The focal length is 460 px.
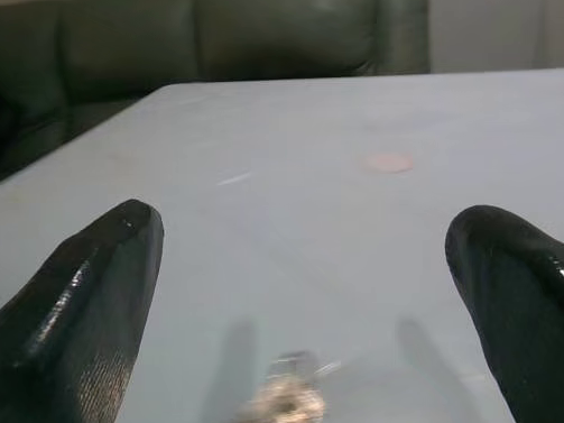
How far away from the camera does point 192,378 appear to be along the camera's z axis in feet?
0.683

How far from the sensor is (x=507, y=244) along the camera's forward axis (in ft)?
0.266

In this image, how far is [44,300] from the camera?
0.203 feet

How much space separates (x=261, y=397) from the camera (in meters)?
0.195

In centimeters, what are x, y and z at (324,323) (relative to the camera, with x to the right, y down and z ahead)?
(2.1, 5.6, 23.3)

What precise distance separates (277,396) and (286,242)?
0.417 feet

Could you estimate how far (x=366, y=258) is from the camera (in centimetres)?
28.3

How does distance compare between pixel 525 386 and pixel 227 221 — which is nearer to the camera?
pixel 525 386

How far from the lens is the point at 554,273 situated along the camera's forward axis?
7.0 centimetres

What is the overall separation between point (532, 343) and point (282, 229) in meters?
0.253

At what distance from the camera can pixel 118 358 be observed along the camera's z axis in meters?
0.075

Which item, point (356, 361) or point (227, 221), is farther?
point (227, 221)

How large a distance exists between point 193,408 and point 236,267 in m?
0.106

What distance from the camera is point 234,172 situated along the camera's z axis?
43.2 centimetres

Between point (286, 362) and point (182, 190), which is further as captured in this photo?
point (182, 190)

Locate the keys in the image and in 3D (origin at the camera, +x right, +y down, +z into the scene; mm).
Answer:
(275, 420), at (-3, 83, 184)

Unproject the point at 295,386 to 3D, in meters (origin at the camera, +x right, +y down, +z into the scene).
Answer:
(0.006, 0.075, 0.199)

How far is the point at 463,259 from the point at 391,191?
277mm
